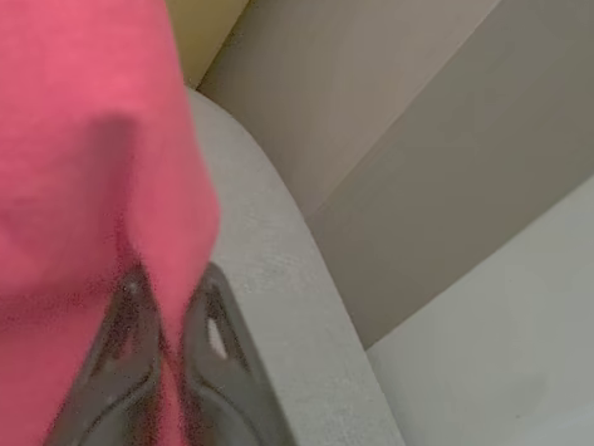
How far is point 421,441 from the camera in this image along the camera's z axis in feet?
2.299

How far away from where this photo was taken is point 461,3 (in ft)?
1.288

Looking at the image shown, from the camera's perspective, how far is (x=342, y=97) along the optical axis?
1.495ft

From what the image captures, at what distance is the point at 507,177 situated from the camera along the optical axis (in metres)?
0.534

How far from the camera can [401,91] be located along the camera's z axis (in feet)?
1.382

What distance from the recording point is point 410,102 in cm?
41.8

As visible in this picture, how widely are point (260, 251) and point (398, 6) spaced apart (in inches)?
7.39

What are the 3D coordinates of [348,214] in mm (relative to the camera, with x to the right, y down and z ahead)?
(37, -7, 488)

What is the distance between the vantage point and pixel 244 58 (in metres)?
0.526

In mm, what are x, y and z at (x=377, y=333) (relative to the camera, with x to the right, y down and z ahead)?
(86, 124, 721)

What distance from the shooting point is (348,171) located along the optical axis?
0.453 meters

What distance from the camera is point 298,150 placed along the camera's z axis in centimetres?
48.6

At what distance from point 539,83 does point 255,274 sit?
9.28 inches

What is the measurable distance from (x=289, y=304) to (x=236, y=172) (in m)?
0.104

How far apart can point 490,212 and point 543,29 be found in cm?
20.0

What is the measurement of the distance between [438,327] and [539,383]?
11.0 cm

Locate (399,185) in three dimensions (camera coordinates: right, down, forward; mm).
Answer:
(73, -28, 483)
